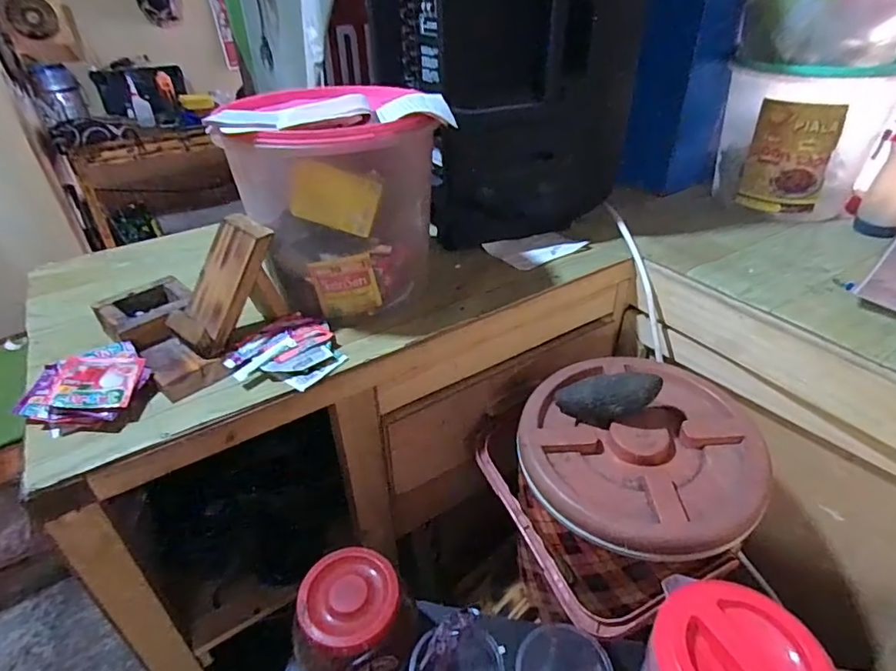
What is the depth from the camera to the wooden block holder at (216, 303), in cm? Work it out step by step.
Edges: (111, 338), (272, 231)
Real size parallel to the image plane ≈ 22.1 cm
Apparent size = √((272 − 111)² + (338 − 231)²) = 193 px
Focal length ≈ 520 px
Distance = focal length × real size ÷ apparent size = 520 × 22.1 ÷ 193 = 59.5 cm
